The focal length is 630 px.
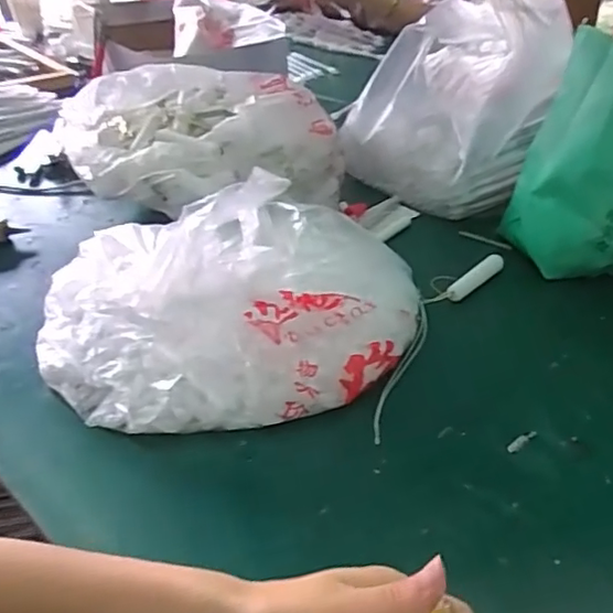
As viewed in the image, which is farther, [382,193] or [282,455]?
[382,193]

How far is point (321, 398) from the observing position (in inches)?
20.68

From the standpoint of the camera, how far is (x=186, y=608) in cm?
30.5

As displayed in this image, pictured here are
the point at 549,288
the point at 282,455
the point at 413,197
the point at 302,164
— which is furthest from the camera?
the point at 413,197

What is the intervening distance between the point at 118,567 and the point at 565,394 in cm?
38.9

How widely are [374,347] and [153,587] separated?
0.285 metres

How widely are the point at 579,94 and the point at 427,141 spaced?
0.200 m

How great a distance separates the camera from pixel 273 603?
0.288m

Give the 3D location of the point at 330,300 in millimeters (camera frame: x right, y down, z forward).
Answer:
(25, -5, 561)

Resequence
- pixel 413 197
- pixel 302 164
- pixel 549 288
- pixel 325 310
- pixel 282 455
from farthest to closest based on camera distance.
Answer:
pixel 413 197
pixel 302 164
pixel 549 288
pixel 325 310
pixel 282 455

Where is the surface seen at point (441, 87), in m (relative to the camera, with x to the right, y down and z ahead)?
(0.181, -0.286, 0.813)

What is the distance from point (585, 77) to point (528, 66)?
0.094 meters

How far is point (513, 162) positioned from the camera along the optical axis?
31.80 inches

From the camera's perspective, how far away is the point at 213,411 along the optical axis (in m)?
0.523

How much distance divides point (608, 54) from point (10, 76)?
3.542 ft

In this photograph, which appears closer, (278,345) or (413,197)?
(278,345)

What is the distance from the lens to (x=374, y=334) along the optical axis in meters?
0.567

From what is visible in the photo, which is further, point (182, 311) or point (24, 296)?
point (24, 296)

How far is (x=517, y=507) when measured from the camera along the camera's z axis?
451 millimetres

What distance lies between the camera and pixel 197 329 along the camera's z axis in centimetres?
56.1

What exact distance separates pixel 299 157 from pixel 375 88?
188 mm

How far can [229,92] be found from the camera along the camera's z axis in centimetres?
82.9

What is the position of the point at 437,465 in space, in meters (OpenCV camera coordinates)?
(0.105, 0.125, 0.486)
